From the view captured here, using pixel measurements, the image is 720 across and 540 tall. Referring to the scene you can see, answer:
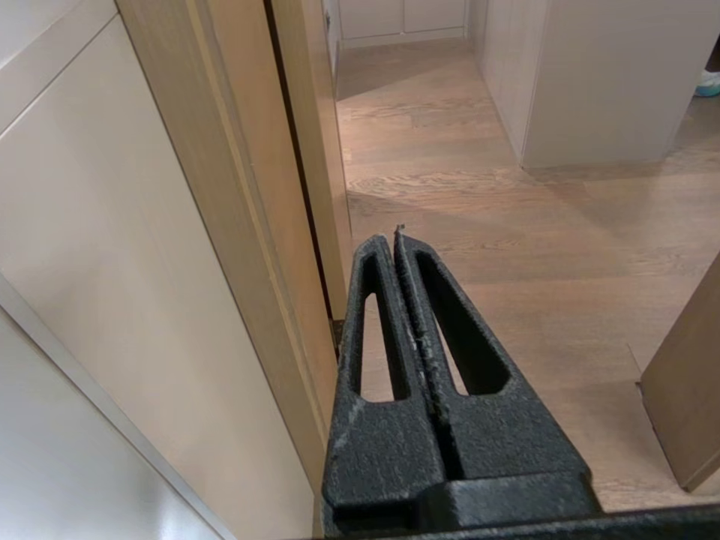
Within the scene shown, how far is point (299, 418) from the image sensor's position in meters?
0.62

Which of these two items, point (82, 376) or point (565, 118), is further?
point (565, 118)

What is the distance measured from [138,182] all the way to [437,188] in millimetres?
1354

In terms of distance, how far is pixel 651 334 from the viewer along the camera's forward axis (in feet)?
3.88

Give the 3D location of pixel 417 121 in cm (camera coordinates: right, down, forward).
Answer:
(21.3, -55.7, 183.2)

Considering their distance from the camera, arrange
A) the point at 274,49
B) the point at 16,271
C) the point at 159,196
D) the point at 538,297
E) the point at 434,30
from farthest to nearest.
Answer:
the point at 434,30, the point at 538,297, the point at 274,49, the point at 159,196, the point at 16,271

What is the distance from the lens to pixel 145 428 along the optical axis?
30.0cm

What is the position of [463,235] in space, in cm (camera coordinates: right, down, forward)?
(29.7, -10.1, 142.4)

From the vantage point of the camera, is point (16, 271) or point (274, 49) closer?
point (16, 271)

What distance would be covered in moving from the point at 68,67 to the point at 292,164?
0.30 m

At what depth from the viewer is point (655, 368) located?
1.01 metres

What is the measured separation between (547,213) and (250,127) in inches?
50.40

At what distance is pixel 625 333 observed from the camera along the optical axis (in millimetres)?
1186

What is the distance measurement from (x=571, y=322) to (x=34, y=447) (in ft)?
3.85

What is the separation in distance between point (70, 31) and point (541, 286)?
1.23 metres

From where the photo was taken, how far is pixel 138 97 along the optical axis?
0.29 m

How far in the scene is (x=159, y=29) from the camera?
26.9 cm

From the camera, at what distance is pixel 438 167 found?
1.64 meters

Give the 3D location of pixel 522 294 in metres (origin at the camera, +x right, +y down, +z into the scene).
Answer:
(0.417, 0.063, 1.273)

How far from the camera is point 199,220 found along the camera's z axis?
37.7 cm

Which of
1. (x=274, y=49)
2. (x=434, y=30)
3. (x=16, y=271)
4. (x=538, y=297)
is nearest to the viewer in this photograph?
(x=16, y=271)

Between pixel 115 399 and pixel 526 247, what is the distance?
1272 millimetres
